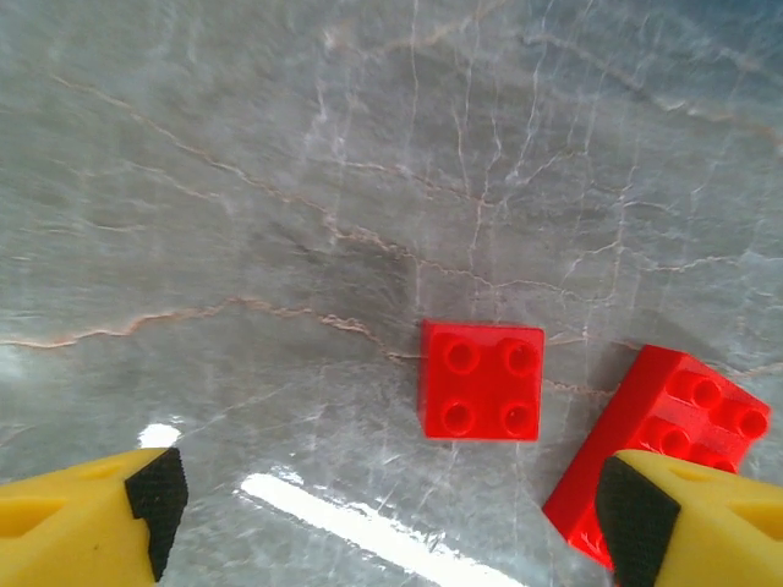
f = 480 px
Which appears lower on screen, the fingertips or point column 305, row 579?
Point column 305, row 579 is lower in the picture.
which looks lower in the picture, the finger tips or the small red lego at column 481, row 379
In the picture, the finger tips appear lower than the small red lego at column 481, row 379.
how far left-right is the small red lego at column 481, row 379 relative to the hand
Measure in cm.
Estimate: 2.4 cm right.
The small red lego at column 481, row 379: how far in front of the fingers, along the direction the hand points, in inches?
About 1.4 in, forward only.
